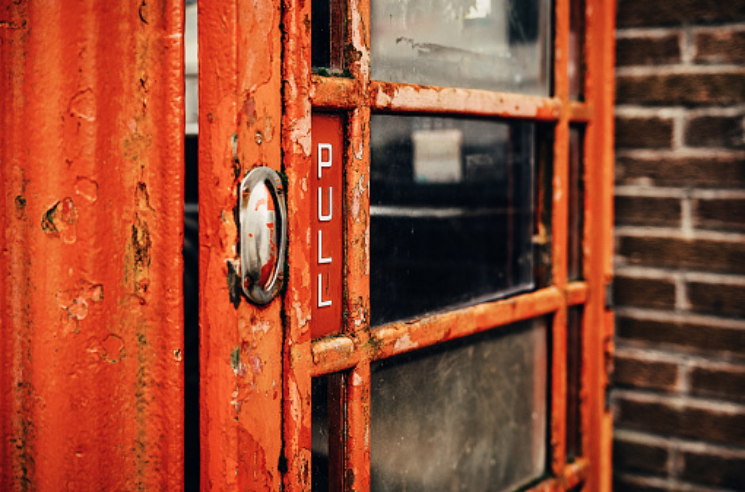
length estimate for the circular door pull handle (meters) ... 0.13
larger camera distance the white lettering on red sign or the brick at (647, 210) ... brick
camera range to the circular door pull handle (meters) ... 1.04
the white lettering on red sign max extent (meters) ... 0.18
